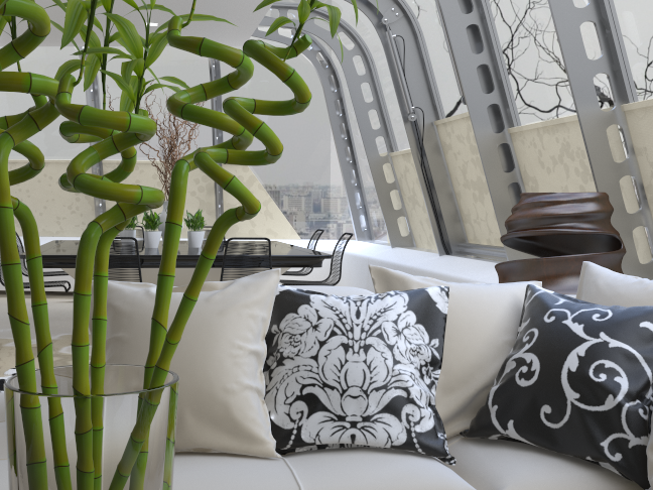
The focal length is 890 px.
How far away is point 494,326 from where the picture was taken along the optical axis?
9.01ft

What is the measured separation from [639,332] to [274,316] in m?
1.02

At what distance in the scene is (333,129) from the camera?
1090 cm

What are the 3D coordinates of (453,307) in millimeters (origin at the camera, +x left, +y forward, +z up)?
(-390, 2759, -189)

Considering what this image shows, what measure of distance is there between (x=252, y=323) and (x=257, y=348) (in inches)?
2.9

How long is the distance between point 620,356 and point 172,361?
3.89 feet

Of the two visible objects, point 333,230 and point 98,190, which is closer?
point 98,190

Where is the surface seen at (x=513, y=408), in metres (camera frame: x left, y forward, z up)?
(-0.51, 2.49, -0.45)

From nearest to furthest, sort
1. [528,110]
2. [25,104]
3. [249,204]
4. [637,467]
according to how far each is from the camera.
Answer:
[249,204] < [637,467] < [528,110] < [25,104]

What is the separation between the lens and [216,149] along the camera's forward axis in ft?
3.23

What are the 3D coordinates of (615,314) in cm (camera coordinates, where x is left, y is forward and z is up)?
(-79, 249, -19)

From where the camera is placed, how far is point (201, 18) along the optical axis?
1.22 meters

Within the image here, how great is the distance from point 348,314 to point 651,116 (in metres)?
2.87

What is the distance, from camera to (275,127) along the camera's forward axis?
11182 mm

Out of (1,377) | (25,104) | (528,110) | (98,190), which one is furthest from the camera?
(25,104)

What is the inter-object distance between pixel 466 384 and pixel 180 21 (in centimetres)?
181

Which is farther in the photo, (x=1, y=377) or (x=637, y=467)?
(x=1, y=377)

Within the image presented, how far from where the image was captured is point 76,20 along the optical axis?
0.95 metres

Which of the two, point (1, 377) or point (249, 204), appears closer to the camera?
point (249, 204)

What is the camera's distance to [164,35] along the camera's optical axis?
3.85 feet

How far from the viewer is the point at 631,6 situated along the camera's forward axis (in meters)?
4.74

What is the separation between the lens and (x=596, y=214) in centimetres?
410

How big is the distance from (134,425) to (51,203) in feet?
36.4
